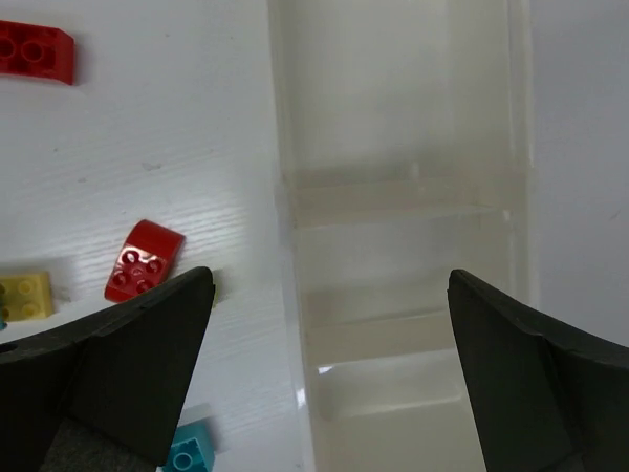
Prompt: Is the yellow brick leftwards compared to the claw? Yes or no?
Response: yes

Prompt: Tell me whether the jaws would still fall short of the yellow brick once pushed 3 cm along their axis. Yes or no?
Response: yes

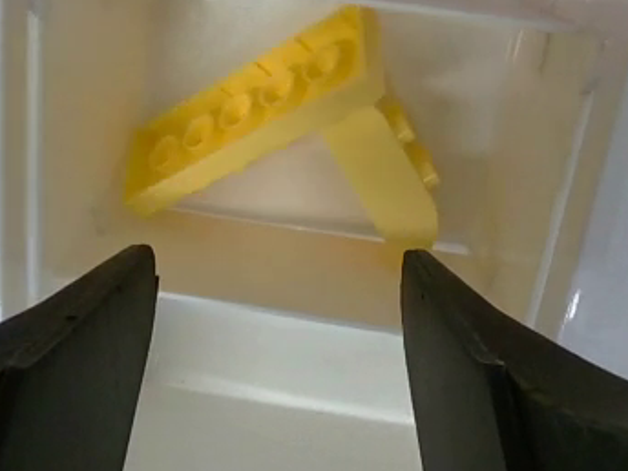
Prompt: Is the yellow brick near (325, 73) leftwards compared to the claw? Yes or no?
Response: no

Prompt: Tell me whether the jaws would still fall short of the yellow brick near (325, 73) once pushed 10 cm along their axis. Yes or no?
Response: no

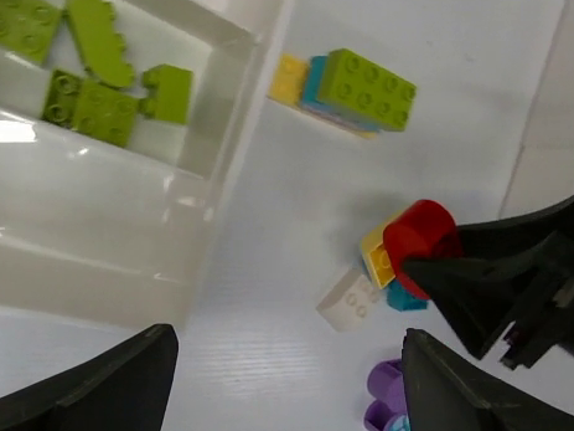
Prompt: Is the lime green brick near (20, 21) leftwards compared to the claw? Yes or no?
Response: yes

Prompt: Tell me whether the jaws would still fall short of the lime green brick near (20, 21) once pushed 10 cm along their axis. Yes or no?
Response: yes

